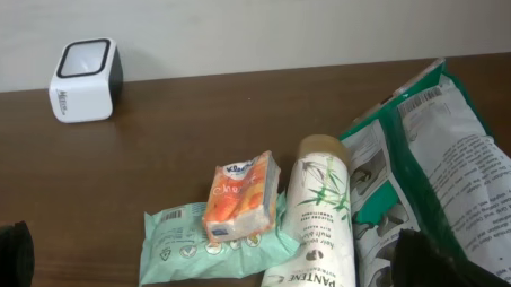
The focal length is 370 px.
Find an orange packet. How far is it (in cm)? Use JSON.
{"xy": [243, 194], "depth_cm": 26.8}
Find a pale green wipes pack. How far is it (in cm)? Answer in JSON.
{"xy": [183, 241], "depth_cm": 27.6}
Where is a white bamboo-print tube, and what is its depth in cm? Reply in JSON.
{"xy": [314, 229], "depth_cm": 25.9}
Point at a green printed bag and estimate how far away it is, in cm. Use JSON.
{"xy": [456, 173], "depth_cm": 21.8}
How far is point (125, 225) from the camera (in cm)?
34.4
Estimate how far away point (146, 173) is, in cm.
41.0
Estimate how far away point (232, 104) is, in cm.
52.7
